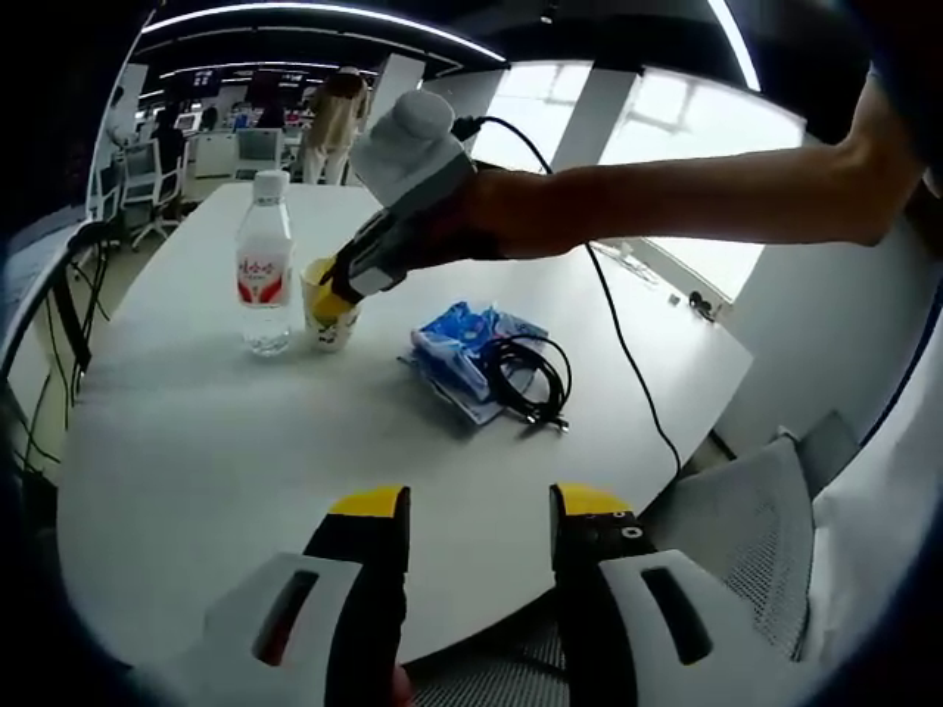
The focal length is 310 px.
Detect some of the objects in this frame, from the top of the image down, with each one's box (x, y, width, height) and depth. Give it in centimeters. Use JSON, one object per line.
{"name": "black coiled cable", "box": [452, 116, 230, 358], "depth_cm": 17.1}
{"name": "white office chair", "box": [234, 128, 50, 52], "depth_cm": 160.1}
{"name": "clear plastic water bottle", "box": [236, 171, 57, 185], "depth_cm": 19.2}
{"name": "blue plastic package", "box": [401, 300, 146, 124], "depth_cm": 30.0}
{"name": "black coiled cable", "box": [479, 334, 93, 98], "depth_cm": 34.7}

